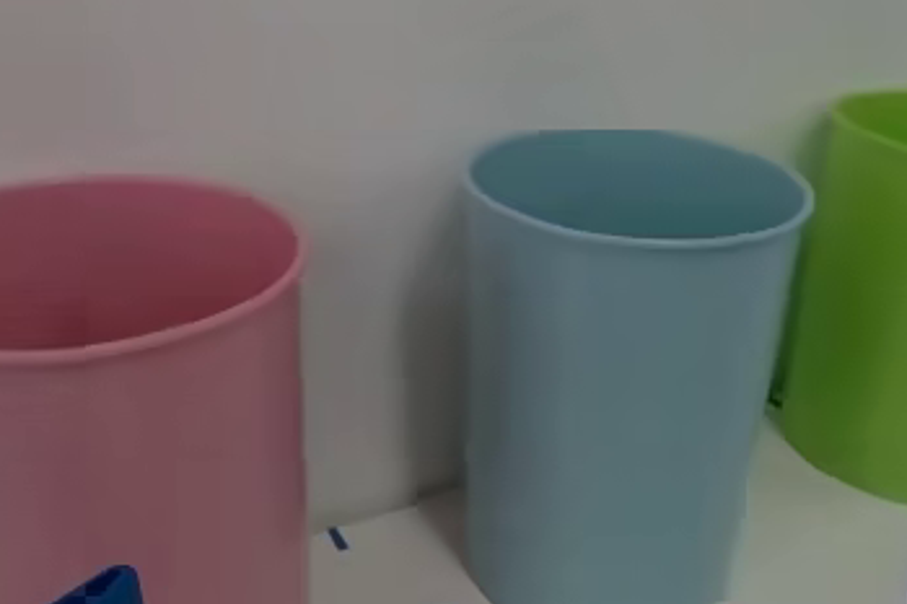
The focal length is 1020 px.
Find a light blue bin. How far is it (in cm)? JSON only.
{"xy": [620, 351], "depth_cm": 44.1}
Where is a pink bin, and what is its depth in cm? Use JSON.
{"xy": [73, 379], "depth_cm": 31.4}
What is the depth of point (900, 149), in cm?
55.6
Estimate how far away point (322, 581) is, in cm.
54.8
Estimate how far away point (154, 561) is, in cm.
35.8
